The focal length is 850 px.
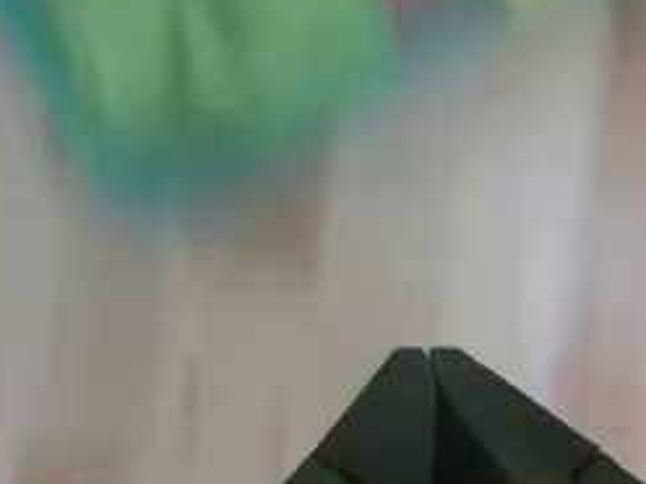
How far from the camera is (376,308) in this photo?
0.29 m

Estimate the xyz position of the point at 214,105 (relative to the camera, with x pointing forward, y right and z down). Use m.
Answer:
(0.294, -0.037, -0.047)

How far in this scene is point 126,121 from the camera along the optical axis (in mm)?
295

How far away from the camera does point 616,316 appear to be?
288 mm

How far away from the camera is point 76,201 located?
29.4 centimetres

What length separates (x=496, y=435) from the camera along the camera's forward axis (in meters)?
0.08

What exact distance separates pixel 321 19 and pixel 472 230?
8.9cm

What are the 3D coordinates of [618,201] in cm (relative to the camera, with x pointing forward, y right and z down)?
(29.0, 10.2, -1.4)

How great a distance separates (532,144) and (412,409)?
0.22 meters

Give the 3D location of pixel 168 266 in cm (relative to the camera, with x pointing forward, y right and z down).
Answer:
(29.1, -5.3, 0.8)

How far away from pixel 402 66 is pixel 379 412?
0.22 metres

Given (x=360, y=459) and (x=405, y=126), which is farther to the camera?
(x=405, y=126)

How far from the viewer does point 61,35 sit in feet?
0.97

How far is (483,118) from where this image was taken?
293 millimetres

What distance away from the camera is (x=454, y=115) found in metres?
0.29

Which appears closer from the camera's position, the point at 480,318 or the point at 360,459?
the point at 360,459

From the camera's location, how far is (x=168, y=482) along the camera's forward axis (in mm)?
285

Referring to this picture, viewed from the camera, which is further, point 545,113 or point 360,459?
point 545,113

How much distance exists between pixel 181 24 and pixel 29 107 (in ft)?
0.20

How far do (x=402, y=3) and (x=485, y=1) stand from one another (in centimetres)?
3.0

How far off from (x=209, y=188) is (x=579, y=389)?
14.4 cm
